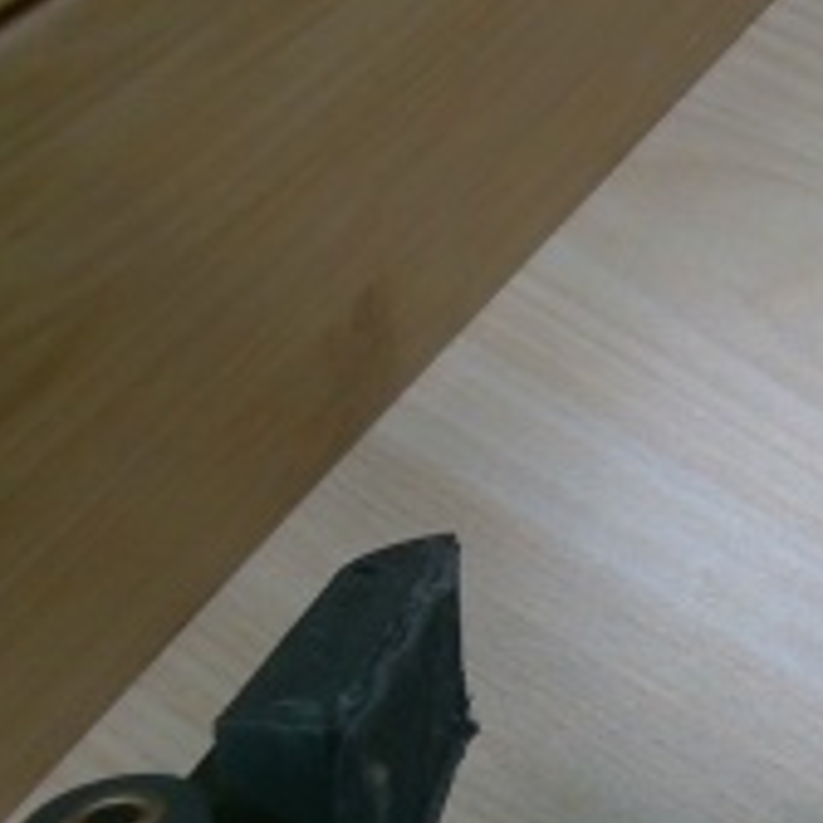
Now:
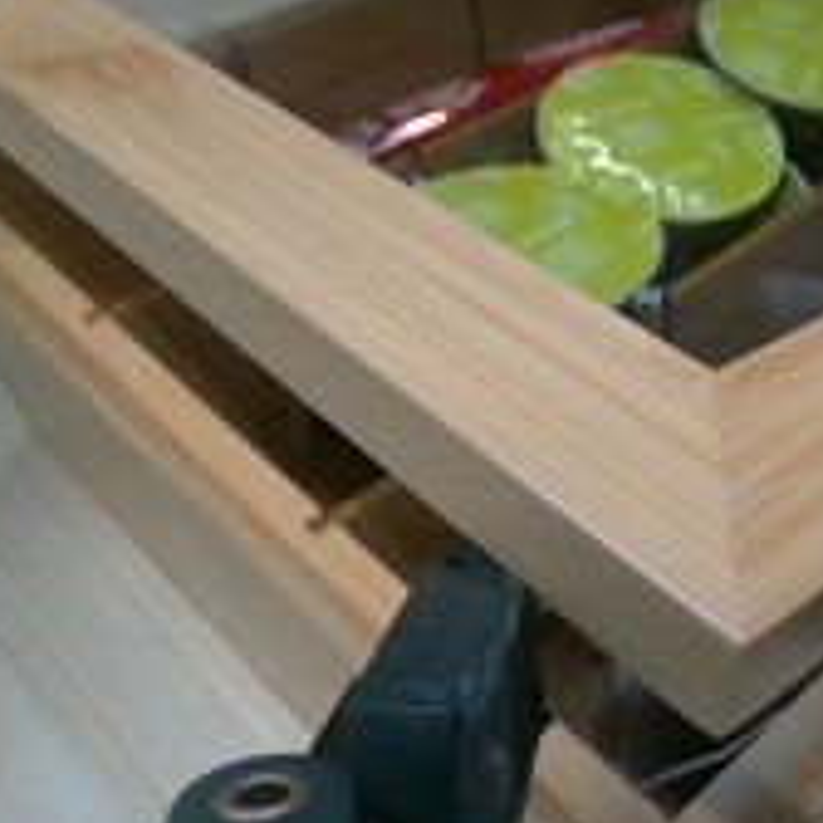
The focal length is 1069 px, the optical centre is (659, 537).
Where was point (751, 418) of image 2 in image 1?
out of view
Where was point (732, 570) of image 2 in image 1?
out of view
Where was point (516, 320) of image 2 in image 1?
out of view
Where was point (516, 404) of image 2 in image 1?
out of view
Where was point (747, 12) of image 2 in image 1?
out of view
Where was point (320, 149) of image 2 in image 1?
out of view
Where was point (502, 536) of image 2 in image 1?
moved
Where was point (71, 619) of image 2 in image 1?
out of view
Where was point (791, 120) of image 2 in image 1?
out of view
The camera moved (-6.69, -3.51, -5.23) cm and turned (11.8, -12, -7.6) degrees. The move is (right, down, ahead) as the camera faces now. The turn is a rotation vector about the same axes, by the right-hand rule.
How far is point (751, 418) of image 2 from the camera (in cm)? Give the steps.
Same point in image 1: out of view, so can't triangulate
Depth ≈ 9.1 cm
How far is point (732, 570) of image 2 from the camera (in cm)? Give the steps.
Same point in image 1: out of view, so can't triangulate
Depth ≈ 7.9 cm
